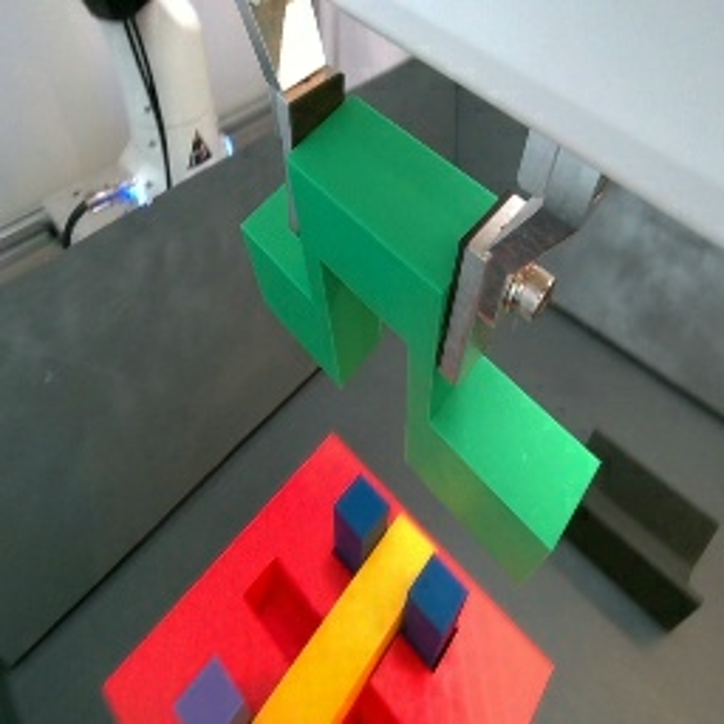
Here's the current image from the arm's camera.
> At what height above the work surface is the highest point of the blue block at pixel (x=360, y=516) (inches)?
4.3 inches
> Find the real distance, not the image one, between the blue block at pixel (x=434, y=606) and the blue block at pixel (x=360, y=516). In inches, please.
2.7 inches
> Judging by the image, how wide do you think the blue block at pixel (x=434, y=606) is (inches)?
1.2 inches
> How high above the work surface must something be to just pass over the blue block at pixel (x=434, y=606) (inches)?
4.3 inches
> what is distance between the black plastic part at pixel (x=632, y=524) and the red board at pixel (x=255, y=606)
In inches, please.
14.3 inches
